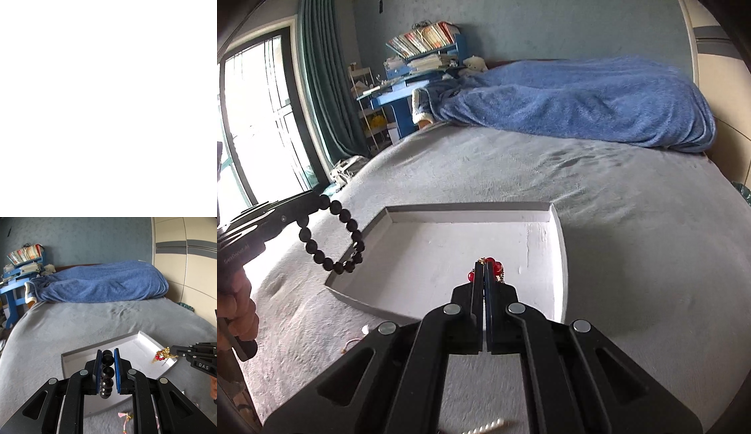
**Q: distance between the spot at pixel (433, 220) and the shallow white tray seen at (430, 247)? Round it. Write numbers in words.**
Six centimetres.

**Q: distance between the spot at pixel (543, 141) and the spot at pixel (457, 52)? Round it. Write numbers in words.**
One hundred eighteen centimetres.

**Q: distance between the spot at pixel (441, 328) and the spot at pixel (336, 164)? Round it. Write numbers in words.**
Two hundred two centimetres.

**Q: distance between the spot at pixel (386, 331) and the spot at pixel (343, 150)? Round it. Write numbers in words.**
Two hundred two centimetres.

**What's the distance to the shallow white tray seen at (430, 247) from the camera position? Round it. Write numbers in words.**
Thirty centimetres.

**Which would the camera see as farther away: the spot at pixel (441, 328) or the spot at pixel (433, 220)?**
The spot at pixel (433, 220).

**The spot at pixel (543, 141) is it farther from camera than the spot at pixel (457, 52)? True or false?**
False.

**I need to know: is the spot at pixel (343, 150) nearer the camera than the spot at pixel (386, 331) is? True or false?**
False.

